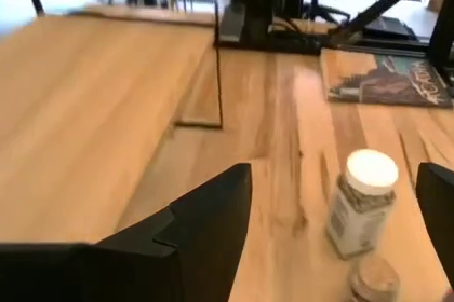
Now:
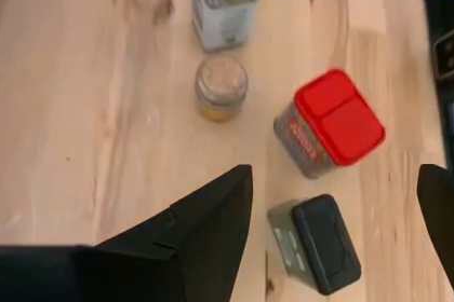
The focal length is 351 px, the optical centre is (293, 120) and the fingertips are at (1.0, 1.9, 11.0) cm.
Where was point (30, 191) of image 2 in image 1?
out of view
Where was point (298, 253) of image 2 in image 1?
out of view
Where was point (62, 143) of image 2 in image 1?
out of view
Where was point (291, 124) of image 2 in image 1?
out of view
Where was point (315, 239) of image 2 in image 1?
out of view
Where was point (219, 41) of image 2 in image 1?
[356, 246]
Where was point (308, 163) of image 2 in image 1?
out of view
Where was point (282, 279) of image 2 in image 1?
out of view
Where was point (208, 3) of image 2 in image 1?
[355, 209]
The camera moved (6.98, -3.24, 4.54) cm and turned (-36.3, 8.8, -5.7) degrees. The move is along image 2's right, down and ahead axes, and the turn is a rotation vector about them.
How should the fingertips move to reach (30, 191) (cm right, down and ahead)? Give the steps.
Same point in image 1: out of view, so can't triangulate
Depth ≈ 25.8 cm
Right of the camera ≈ -19.6 cm
Down from the camera ≈ 5.3 cm
Offset = (right, down, depth) - fingertips = (-19.6, 5.3, 25.8) - (1.0, 1.9, 11.0) = (-20.6, 3.4, 14.8) cm
Between the fingers? no
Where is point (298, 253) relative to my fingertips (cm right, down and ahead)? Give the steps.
Same point in image 1: out of view, so can't triangulate
Depth ≈ 23.7 cm
Right of the camera = (x - centre x) × depth / focal length = (298 - 293) × 23.7 / 351 = 0.3 cm
Down from the camera = (y - centre y) × depth / focal length = (253 - 120) × 23.7 / 351 = 9.0 cm
Offset = (right, down, depth) - fingertips = (0.3, 9.0, 23.7) - (1.0, 1.9, 11.0) = (-0.7, 7.1, 12.7) cm
Between the fingers? no
